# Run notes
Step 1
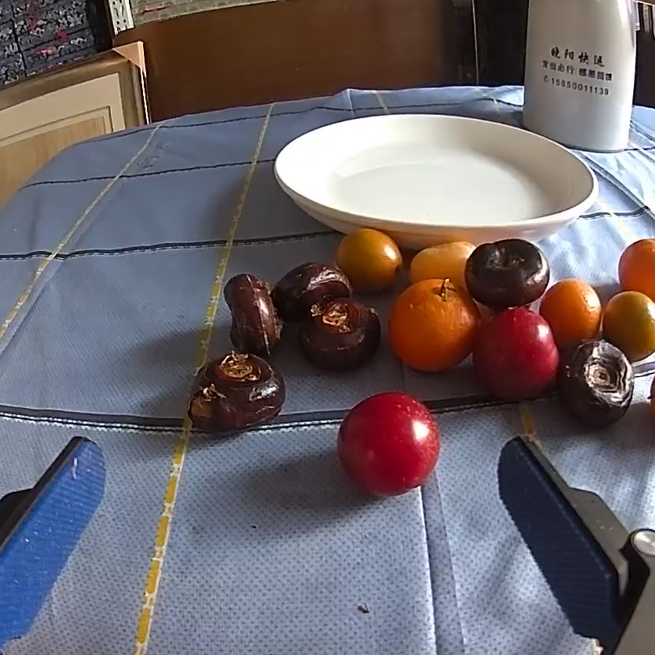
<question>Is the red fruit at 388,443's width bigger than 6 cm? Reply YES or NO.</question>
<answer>NO</answer>
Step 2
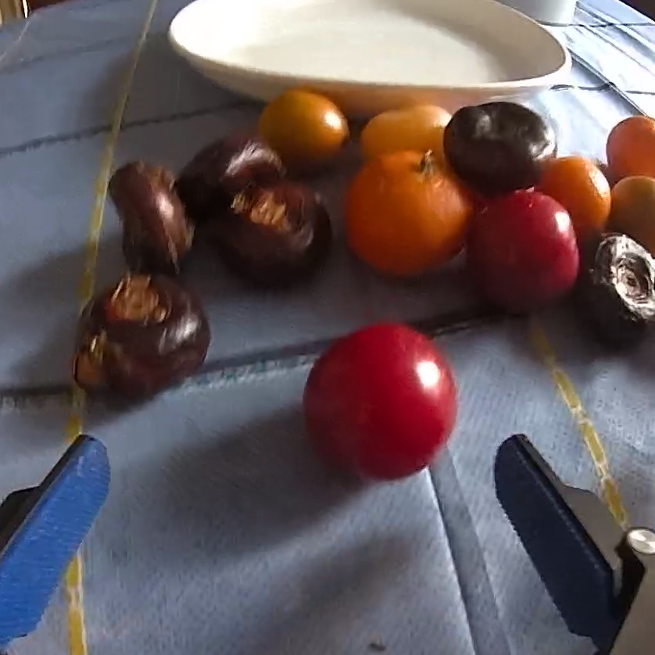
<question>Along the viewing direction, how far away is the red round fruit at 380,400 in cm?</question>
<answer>Approx. 10.6 cm</answer>
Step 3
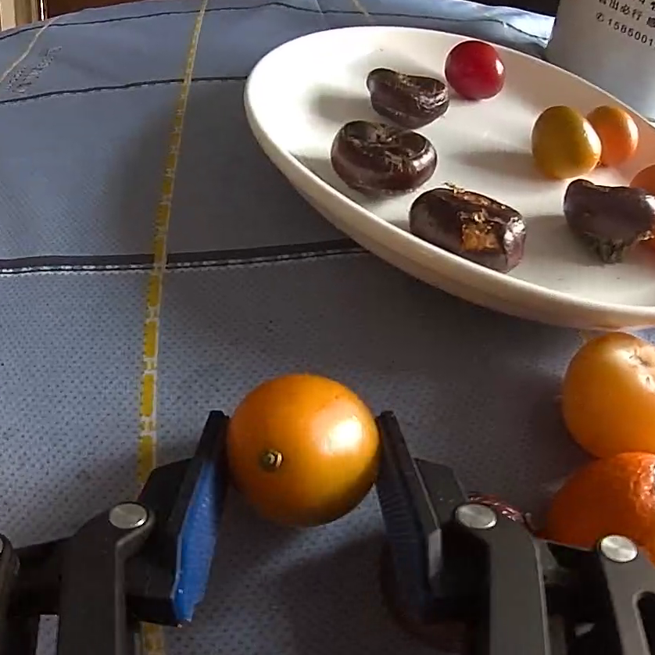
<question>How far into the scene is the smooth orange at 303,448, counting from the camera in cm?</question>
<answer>Approx. 9.5 cm</answer>
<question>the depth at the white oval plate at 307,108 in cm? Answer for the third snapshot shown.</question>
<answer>Approx. 22.3 cm</answer>
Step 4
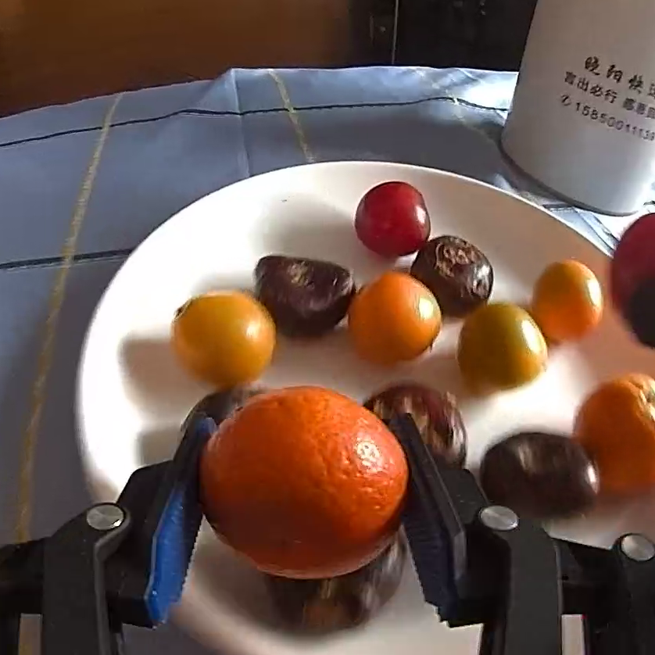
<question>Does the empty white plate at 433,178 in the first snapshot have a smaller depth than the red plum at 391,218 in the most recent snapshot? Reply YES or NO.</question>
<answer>NO</answer>
